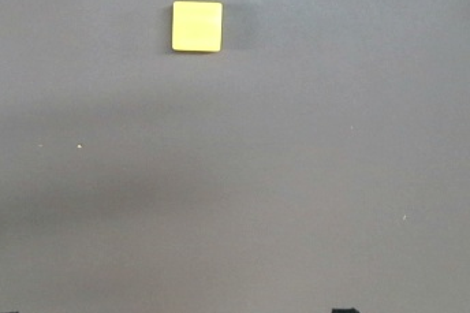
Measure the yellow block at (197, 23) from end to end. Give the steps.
Actual span ≈ 5.0 cm
Opposite edges: (197, 2), (197, 51)
Apparent span = 51 − 2 = 49 px
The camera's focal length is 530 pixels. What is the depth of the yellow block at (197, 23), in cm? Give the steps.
Distance from the camera = focal length × actual span ÷ apparent span = 530 × 5.0 ÷ 49 = 54.1 cm
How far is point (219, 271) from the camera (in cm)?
63.7
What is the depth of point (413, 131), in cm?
60.7
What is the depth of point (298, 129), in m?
0.61
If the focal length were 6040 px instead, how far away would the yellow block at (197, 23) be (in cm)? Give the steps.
Distance from the camera = focal length × actual span ÷ apparent span = 6040 × 5.0 ÷ 49 = 616.3 cm
